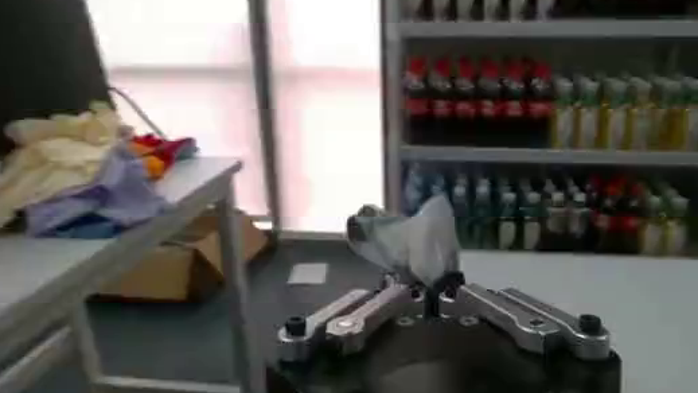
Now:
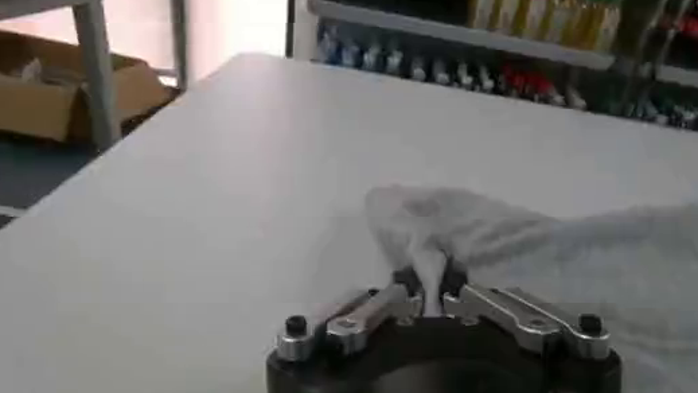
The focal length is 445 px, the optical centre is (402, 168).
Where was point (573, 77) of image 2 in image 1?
[664, 173]
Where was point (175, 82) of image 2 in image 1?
[270, 226]
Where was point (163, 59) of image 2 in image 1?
[257, 206]
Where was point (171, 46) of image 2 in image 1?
[265, 194]
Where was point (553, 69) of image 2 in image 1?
[644, 171]
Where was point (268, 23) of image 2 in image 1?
[349, 161]
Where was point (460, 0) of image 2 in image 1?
[539, 125]
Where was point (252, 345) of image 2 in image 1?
out of view
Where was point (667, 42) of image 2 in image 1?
out of view
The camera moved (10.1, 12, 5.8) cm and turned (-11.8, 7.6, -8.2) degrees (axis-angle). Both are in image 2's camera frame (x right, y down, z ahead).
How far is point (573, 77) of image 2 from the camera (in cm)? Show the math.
In image 1: (664, 173)
Lens distortion: small
Without the rotation = (664, 173) rotated by (11.8, -7.6, 8.2) degrees = (595, 115)
Shift in y = 115 - 77 = 38 px
Pixels from centre = 115 - 168 = -53 px
Depth = (focal length * move down - pixels from centre * move ahead) / shift = (445 * 12 - (-53) * 5.8) / 38 = (5340 - (-307.4)) / 38 = 5647.4 / 38 = 148.6 cm
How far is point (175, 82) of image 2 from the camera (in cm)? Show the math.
In image 1: (270, 226)
Lens distortion: small
Without the rotation = (270, 226) rotated by (11.8, -7.6, 8.2) degrees = (202, 110)
Shift in y = 110 - 82 = 28 px
Pixels from centre = 110 - 168 = -58 px
Depth = (focal length * move down - pixels from centre * move ahead) / shift = (445 * 12 - (-58) * 5.8) / 28 = (5340 - (-336.4)) / 28 = 5676.4 / 28 = 202.7 cm
